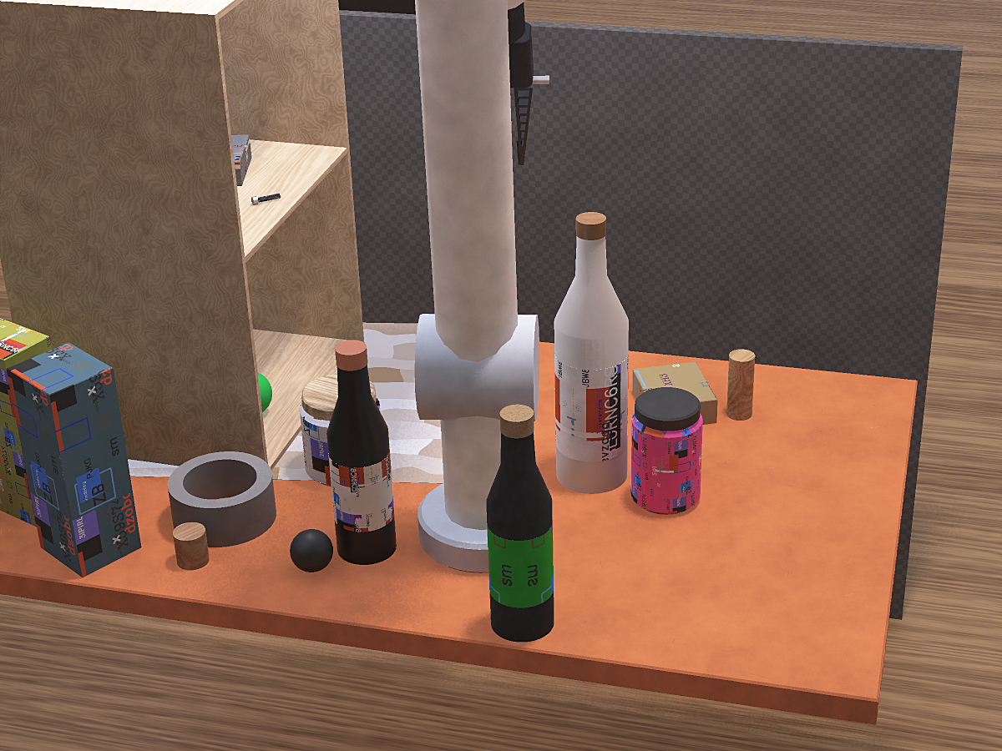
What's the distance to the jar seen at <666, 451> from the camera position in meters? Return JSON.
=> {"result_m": 1.8}
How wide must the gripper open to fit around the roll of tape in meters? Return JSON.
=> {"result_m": 0.1}
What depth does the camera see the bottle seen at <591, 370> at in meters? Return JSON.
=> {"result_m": 1.8}
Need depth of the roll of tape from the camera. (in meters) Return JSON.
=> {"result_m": 1.8}
